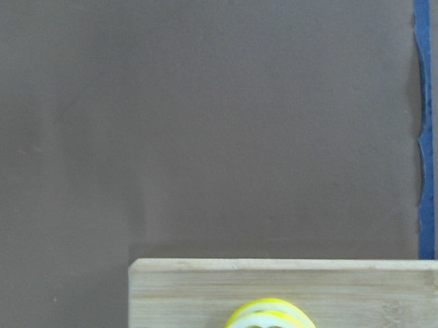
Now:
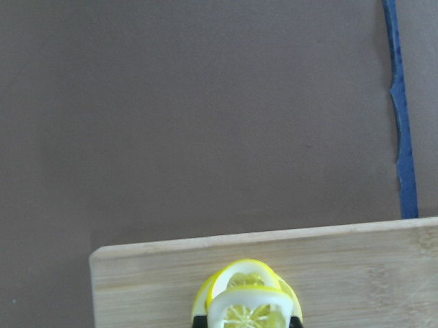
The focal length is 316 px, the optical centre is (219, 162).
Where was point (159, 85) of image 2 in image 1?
[203, 116]
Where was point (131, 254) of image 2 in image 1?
[167, 269]
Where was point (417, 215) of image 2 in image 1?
[433, 257]
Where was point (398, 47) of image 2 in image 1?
[429, 100]
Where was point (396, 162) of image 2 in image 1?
[418, 206]
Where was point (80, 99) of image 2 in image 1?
[131, 122]
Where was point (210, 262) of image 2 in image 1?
[238, 284]
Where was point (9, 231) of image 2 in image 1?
[57, 236]
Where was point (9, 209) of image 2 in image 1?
[58, 216]
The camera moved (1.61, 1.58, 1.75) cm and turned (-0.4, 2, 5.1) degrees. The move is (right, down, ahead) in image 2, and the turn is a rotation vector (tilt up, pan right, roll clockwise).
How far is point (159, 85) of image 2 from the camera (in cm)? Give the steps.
Same point in image 1: (203, 116)
Lens distortion: small
Without the rotation = (203, 116) rotated by (0.4, -2, -5.1) degrees = (188, 116)
Parallax in y = 116 - 85 = 31 px
Pixels from centre = 116 - 162 = -46 px
Depth = (focal length × move down - pixels from centre × move ahead) / parallax = (316 × 1.58 - (-46) × 1.75) / 31 = (499.28 - (-80.5)) / 31 = 579.78 / 31 = 18.7 cm
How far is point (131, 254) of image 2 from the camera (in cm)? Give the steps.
Same point in image 1: (167, 269)
Lens distortion: small
Without the rotation = (167, 269) rotated by (0.4, -2, -5.1) degrees = (165, 272)
Parallax in x = 165 - 131 = 34 px
Pixels from centre = 165 - 219 = -54 px
Depth = (focal length × move right - pixels from centre × move ahead) / parallax = (316 × 1.61 - (-54) × 1.75) / 34 = (508.76 - (-94.5)) / 34 = 603.26 / 34 = 17.7 cm
